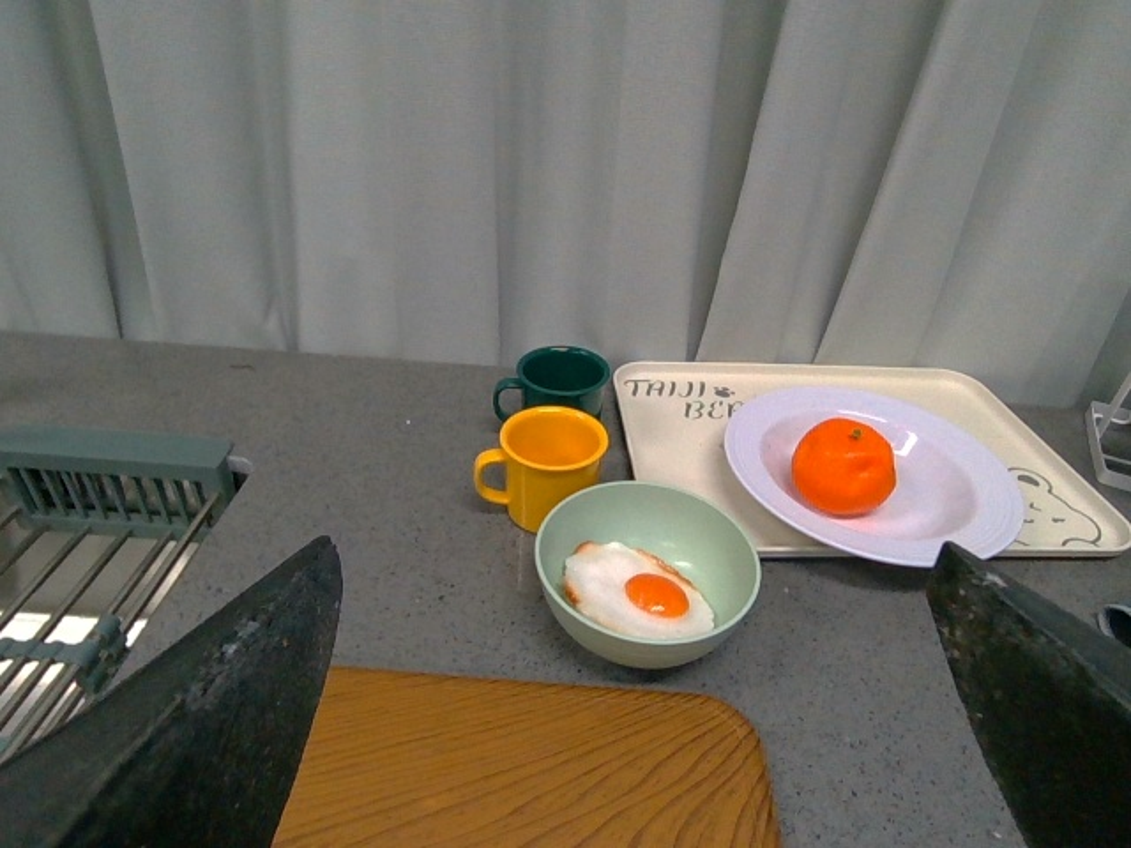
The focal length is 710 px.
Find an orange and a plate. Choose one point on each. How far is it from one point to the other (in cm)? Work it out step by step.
Orange: pixel (842, 460), depth ≈ 51.5 cm
Plate: pixel (956, 495), depth ≈ 56.7 cm
Difference in the image plane ≈ 11.9 cm
Depth difference = 56.7 − 51.5 = 5.2 cm
Straight-line distance = √(difference in the image plane² + depth difference²) = √(11.9² + 5.2²) = 13.0 cm
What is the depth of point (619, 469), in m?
0.588
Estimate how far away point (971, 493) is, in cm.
56.2
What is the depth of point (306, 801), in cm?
33.2
